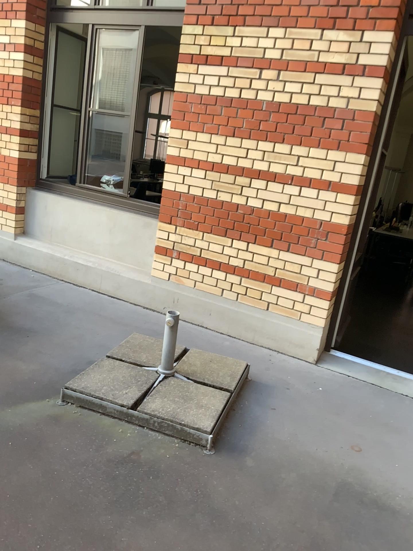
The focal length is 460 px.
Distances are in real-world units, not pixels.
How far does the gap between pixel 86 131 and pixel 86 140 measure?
8 centimetres

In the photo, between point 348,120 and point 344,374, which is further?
point 344,374

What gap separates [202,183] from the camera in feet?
12.1

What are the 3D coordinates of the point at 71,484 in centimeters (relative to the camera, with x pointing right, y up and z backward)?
(-57, -88, -193)

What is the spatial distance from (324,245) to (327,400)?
1.08 m

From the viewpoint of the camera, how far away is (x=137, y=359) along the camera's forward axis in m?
2.84

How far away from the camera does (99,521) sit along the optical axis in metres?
1.77

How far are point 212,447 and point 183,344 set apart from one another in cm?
126

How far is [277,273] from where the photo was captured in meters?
3.51

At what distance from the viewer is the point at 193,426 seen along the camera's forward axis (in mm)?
2326

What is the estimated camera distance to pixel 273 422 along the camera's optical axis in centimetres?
261

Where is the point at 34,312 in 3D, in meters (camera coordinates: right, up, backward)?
(-1.38, -0.30, -3.65)

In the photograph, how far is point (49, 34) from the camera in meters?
4.47

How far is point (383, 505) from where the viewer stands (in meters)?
2.09

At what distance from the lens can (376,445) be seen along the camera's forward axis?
2.54 m

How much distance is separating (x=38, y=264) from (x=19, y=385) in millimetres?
2178

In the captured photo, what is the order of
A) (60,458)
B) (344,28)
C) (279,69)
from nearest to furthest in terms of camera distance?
(60,458) → (344,28) → (279,69)

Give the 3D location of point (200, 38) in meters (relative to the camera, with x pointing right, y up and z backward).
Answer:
(-0.06, 1.79, -3.49)

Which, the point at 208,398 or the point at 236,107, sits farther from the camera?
the point at 236,107

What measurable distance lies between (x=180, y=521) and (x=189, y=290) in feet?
7.29

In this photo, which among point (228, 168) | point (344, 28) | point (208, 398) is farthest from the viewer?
point (228, 168)

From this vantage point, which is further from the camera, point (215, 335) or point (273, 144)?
point (215, 335)

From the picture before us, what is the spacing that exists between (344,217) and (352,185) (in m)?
0.23
